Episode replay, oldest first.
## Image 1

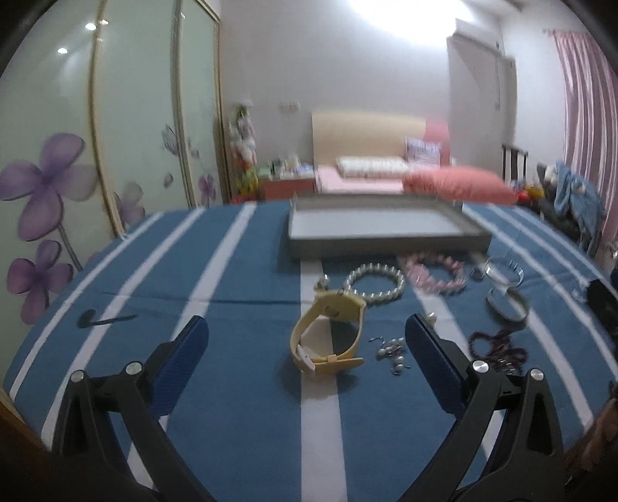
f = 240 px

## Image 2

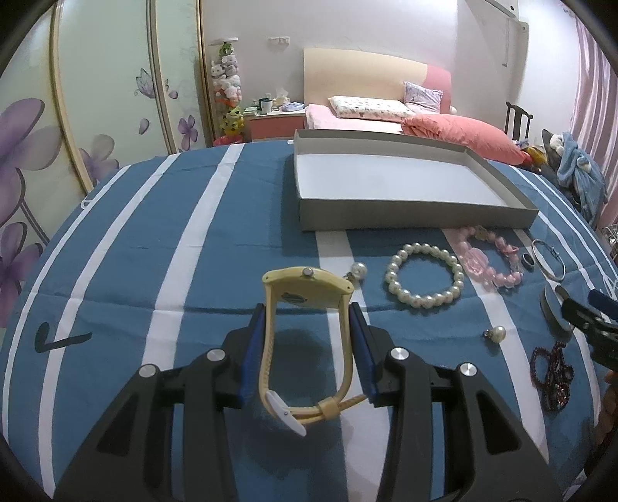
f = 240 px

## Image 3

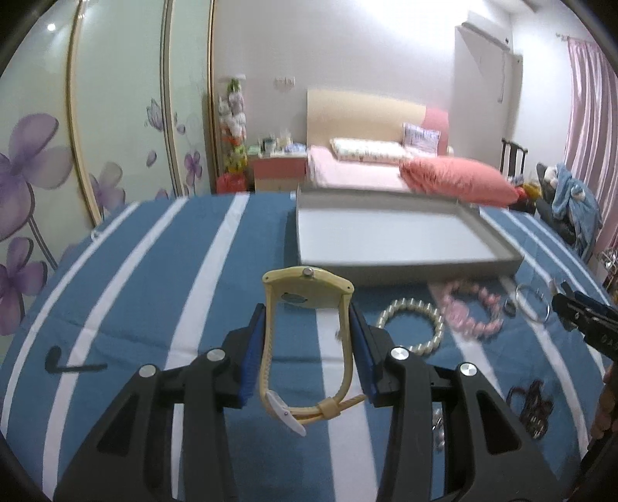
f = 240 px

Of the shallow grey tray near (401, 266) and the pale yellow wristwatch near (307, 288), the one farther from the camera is the shallow grey tray.
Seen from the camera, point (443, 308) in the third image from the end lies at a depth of 22.3 cm.
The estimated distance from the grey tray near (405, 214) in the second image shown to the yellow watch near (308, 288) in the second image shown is 13.3 cm.
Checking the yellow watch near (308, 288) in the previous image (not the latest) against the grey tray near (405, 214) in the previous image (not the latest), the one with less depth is the yellow watch.
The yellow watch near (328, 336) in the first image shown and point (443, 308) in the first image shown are 13.0 cm apart.
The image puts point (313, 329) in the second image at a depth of 14.7 cm.
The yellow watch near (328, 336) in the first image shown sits 20.7 cm from the camera.
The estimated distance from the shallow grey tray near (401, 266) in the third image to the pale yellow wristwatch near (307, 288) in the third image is 14.3 cm.
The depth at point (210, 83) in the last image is 158.3 cm.
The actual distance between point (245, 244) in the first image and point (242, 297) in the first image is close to 12.6 cm.
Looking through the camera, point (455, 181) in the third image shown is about 105.9 cm away.
